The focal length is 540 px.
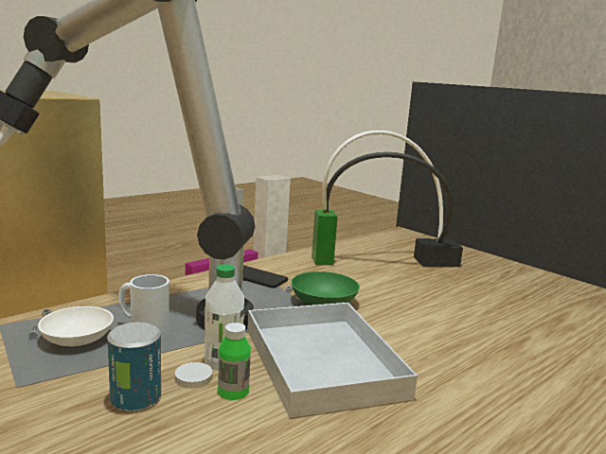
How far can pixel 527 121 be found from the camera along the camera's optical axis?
1.481 metres

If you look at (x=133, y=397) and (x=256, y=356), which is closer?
(x=133, y=397)

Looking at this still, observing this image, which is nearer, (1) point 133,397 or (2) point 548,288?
(1) point 133,397

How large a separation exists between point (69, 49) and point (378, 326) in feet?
2.740

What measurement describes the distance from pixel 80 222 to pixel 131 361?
188.2 cm

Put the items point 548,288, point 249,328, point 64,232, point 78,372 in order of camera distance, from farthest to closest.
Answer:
point 64,232
point 548,288
point 249,328
point 78,372

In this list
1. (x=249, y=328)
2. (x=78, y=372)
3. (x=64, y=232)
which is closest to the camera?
(x=78, y=372)

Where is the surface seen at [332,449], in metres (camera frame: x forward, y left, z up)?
(0.730, -0.040, -0.302)

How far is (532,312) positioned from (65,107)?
1996 millimetres

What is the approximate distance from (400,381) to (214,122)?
539mm

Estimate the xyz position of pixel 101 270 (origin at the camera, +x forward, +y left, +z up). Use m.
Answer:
(2.589, 0.965, -0.211)

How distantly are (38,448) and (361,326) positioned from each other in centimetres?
57.2

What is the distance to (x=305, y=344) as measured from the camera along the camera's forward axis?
0.999 m

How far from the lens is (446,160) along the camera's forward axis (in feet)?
5.528

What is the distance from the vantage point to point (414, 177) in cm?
178.3

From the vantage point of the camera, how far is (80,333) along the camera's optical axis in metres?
0.985

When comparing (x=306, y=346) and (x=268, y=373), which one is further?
(x=306, y=346)

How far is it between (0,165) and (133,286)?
1567 mm

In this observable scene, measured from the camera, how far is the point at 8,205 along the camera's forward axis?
2234 mm

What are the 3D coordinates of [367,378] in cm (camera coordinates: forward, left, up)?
(90.0, -10.8, -25.3)

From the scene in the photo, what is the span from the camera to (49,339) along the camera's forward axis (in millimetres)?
915

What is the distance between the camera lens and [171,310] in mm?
1109

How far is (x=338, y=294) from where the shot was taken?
4.014 ft
